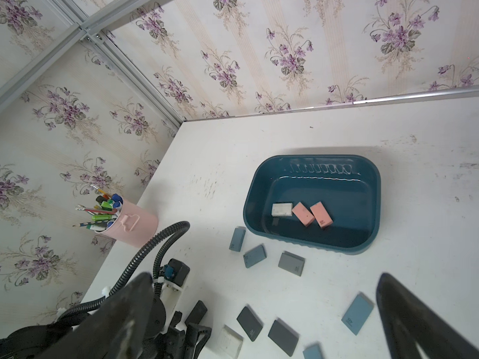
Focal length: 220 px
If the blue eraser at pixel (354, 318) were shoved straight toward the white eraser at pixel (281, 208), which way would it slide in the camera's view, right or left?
left
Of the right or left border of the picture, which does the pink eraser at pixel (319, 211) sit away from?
left
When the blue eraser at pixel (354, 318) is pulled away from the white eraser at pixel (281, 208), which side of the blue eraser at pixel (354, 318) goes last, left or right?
left
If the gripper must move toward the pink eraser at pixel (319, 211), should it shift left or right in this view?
right
